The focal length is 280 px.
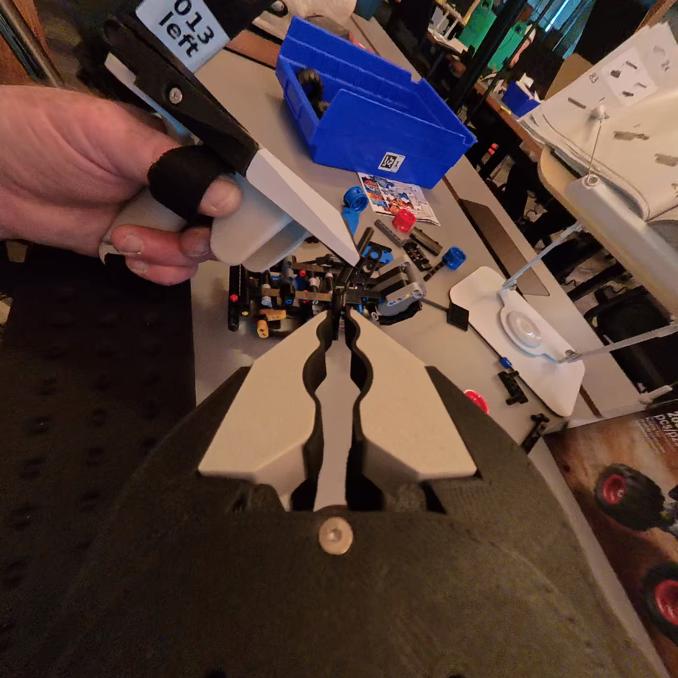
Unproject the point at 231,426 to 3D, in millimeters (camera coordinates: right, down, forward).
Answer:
(-28, 23, 73)

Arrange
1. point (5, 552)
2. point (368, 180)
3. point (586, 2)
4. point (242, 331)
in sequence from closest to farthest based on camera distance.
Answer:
point (5, 552) < point (242, 331) < point (368, 180) < point (586, 2)

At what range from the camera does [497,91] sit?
195.3cm

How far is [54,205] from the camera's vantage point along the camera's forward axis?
0.151 meters

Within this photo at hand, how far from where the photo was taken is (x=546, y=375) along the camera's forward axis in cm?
39.7

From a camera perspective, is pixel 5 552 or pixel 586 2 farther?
pixel 586 2

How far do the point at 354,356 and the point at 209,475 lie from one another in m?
0.060

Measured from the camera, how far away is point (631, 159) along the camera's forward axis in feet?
0.916

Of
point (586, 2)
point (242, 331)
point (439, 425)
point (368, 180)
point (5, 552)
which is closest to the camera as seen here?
point (439, 425)

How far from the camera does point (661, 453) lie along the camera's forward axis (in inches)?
9.80

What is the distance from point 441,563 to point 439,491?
0.015 metres

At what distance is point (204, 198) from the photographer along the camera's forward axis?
134 millimetres

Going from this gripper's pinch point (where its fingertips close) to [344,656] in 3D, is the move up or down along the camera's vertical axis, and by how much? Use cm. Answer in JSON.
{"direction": "down", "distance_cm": 5.7}

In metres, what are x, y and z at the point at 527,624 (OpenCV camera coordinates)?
(0.027, 0.040, 0.040)

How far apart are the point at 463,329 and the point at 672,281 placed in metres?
0.188

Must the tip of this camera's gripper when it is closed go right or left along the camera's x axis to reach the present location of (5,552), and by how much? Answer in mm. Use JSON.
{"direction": "left", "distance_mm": 148}

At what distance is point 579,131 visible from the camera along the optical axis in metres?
0.310

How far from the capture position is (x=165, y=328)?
206mm

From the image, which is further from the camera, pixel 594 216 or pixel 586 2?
pixel 586 2

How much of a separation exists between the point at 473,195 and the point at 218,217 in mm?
680

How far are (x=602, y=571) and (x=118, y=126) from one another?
49.7 cm

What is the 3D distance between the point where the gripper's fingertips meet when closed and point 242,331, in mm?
131

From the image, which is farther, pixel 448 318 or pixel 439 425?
pixel 448 318

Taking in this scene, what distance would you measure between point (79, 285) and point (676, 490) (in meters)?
0.495

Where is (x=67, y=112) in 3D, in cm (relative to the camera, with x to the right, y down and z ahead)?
(-11.7, -9.8, 12.3)

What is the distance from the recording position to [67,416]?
0.519 ft

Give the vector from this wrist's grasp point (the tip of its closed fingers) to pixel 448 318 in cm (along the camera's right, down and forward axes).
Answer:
(14.4, -1.2, 22.2)
